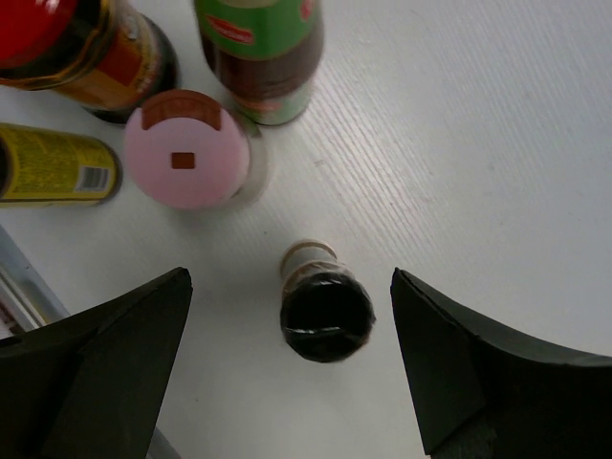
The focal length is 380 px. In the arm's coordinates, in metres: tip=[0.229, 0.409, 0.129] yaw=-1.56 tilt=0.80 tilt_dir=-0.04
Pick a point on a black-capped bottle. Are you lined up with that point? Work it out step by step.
Black-capped bottle: at (324, 311)
Where the gripper would land if lowered vertically: (288, 244)
Error right in the picture ≈ 0.015 m
Error up in the picture ≈ -0.016 m
Picture right, in the arm's axes = (cos(yaw), sin(yaw)) = (cos(-1.56), sin(-1.56)) = (0.011, -1.000)
Picture up, in the arm's axes = (-sin(yaw), cos(yaw)) = (1.000, 0.011)
Move = error right × picture right + error up × picture up = 0.015 × (0.011, -1.000) + (-0.016) × (1.000, 0.011) = (-0.016, -0.015) m
Goal = tip + move = (0.229, 0.409) + (-0.016, -0.015) = (0.213, 0.394) m
Distance to move = √((-0.016)² + (-0.015)²) = 0.022 m
Lined up (within 0.02 m)? 0.022 ≥ 0.02, so no
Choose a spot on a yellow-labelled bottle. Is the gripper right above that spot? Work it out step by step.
Yellow-labelled bottle: at (54, 167)
Where the gripper would land if lowered vertically: (288, 244)
Error right in the picture ≈ -0.112 m
Error up in the picture ≈ 0.045 m
Picture right, in the arm's axes = (cos(yaw), sin(yaw)) = (cos(-1.56), sin(-1.56)) = (0.011, -1.000)
Picture up, in the arm's axes = (-sin(yaw), cos(yaw)) = (1.000, 0.011)
Move = error right × picture right + error up × picture up = -0.112 × (0.011, -1.000) + 0.045 × (1.000, 0.011) = (0.044, 0.112) m
Goal = tip + move = (0.229, 0.409) + (0.044, 0.112) = (0.273, 0.521) m
Distance to move = √(0.044² + 0.112²) = 0.120 m
Lined up (within 0.02 m)? 0.120 ≥ 0.02, so no
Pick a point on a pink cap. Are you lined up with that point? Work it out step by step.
Pink cap: at (186, 163)
Where the gripper would land if lowered vertically: (288, 244)
Error right in the picture ≈ -0.041 m
Error up in the picture ≈ 0.044 m
Picture right, in the arm's axes = (cos(yaw), sin(yaw)) = (cos(-1.56), sin(-1.56)) = (0.011, -1.000)
Picture up, in the arm's axes = (-sin(yaw), cos(yaw)) = (1.000, 0.011)
Move = error right × picture right + error up × picture up = -0.041 × (0.011, -1.000) + 0.044 × (1.000, 0.011) = (0.044, 0.041) m
Goal = tip + move = (0.229, 0.409) + (0.044, 0.041) = (0.273, 0.450) m
Distance to move = √(0.044² + 0.041²) = 0.060 m
Lined up (within 0.02 m)? 0.060 ≥ 0.02, so no
